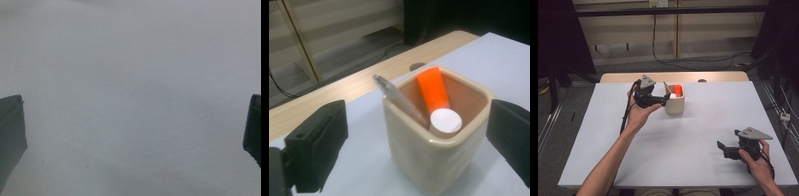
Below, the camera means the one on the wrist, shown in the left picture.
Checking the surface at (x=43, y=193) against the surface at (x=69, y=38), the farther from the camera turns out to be the surface at (x=69, y=38).
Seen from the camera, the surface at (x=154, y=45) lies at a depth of 19.9 cm.
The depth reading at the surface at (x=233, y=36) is 20.8 cm.
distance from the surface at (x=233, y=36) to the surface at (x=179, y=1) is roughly 6.4 cm
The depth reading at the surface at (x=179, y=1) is 24.0 cm.
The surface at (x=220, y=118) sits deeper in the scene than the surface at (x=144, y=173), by 2.2 cm.
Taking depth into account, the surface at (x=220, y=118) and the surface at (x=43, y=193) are 10.9 cm apart.
